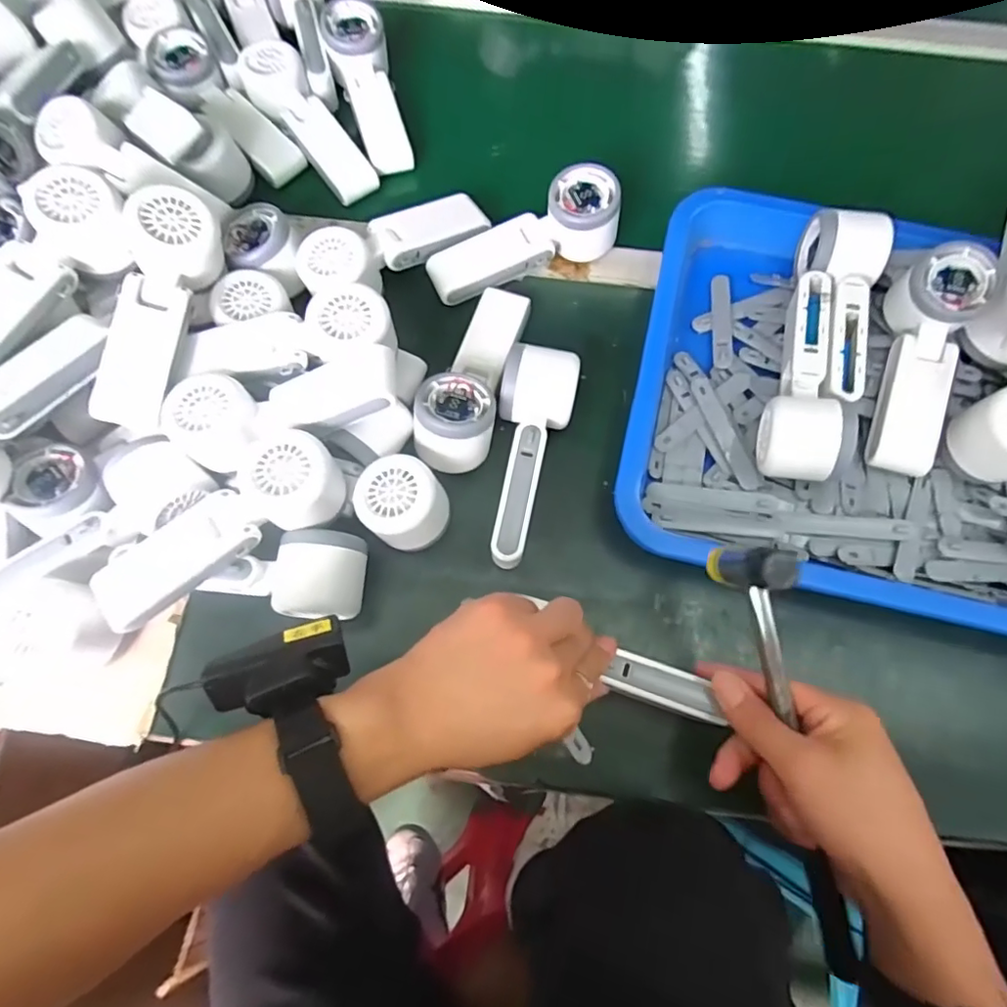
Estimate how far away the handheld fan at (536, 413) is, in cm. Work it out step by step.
Edges: (546, 347), (502, 568)
Physical size ≈ 16.5 cm
Apparent size = √((546 − 502)² + (568 − 347)²) = 225 px
Focal length ≈ 570 px
Distance from the camera = focal length × physical size ÷ apparent size = 570 × 16.5 ÷ 225 = 41.8 cm
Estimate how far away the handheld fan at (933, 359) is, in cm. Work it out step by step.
Edges: (960, 241), (881, 470)
Physical size ≈ 18.2 cm
Apparent size = √((960 − 881)² + (470 − 241)²) = 242 px
Distance from the camera = focal length × physical size ÷ apparent size = 570 × 18.2 ÷ 242 = 42.9 cm
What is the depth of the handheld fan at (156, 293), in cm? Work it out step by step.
Edges: (181, 187), (137, 434)
Physical size ≈ 17.4 cm
Apparent size = √((181 − 137)² + (434 − 187)²) = 251 px
Distance from the camera = focal length × physical size ÷ apparent size = 570 × 17.4 ÷ 251 = 39.5 cm
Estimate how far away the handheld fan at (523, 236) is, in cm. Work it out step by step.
Edges: (440, 301), (620, 183)
Physical size ≈ 17.8 cm
Apparent size = √((620 − 440)² + (301 − 183)²) = 215 px
Distance from the camera = focal length × physical size ÷ apparent size = 570 × 17.8 ÷ 215 = 47.2 cm
